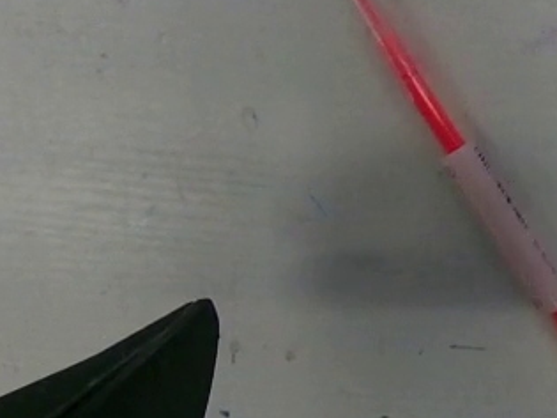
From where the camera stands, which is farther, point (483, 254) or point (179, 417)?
point (483, 254)

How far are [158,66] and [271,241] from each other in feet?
0.17

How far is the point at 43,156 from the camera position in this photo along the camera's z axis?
18.9 cm

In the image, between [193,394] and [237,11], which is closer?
[193,394]

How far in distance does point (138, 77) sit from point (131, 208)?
0.03 m

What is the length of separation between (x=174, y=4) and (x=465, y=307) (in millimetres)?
104

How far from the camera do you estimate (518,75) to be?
0.517ft

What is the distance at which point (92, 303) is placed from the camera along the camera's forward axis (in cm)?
19.9

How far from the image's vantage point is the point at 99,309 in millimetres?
199

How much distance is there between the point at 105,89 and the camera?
180mm

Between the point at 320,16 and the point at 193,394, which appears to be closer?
the point at 193,394

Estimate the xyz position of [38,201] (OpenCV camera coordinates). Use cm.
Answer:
(-6.1, -0.2, 19.3)

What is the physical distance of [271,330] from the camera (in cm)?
19.1

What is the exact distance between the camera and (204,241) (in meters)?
0.19

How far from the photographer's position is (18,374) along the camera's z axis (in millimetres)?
211

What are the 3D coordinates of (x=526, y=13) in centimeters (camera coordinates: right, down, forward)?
(5.7, -4.5, 15.3)

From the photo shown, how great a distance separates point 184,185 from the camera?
18.3 centimetres

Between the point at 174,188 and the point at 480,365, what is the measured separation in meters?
0.09

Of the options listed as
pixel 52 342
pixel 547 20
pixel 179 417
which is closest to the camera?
pixel 179 417

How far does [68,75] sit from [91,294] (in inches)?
2.30

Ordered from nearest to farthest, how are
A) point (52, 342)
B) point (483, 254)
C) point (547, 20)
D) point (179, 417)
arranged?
point (179, 417)
point (547, 20)
point (483, 254)
point (52, 342)

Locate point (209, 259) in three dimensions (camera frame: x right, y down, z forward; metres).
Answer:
(-0.017, 0.013, 0.188)

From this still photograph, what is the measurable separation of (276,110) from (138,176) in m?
0.04
